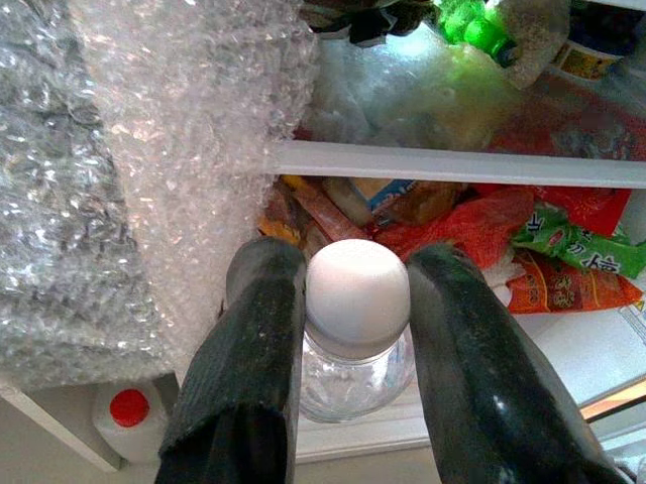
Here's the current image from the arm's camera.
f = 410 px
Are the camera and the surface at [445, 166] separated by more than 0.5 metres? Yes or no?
No
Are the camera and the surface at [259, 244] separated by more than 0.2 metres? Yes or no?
No
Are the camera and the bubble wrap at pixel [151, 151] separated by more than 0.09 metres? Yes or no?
Yes
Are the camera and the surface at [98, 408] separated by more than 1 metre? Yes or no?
No
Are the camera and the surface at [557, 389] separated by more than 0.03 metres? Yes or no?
Yes
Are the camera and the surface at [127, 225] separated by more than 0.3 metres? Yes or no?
No
